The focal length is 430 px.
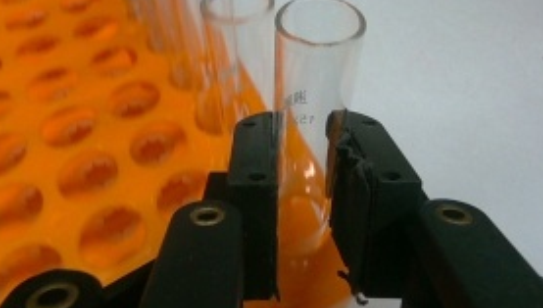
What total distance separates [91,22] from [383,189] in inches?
5.71

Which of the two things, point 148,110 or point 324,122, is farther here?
point 148,110

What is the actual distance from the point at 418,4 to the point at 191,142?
18.6 cm

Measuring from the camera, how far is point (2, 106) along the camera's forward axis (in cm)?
14.4

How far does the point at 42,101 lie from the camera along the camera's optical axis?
0.144 m

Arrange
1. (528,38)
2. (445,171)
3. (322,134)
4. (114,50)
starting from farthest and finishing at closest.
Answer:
(528,38), (445,171), (114,50), (322,134)

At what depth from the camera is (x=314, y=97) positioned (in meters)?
0.081

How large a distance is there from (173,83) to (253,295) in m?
0.086

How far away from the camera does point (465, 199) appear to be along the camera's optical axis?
6.87 inches

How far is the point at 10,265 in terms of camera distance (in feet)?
0.363

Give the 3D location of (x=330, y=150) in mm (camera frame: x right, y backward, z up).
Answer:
(12, -89, 1)

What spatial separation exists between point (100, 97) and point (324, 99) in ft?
0.305

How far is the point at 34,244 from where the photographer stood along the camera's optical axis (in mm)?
112

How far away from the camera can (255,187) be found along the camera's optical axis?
7.7cm

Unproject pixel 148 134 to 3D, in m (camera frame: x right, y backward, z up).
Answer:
(-0.039, -0.135, 0.006)

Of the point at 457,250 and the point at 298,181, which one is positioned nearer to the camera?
the point at 457,250

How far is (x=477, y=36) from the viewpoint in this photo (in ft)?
0.770

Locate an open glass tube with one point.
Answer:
(318, 85)
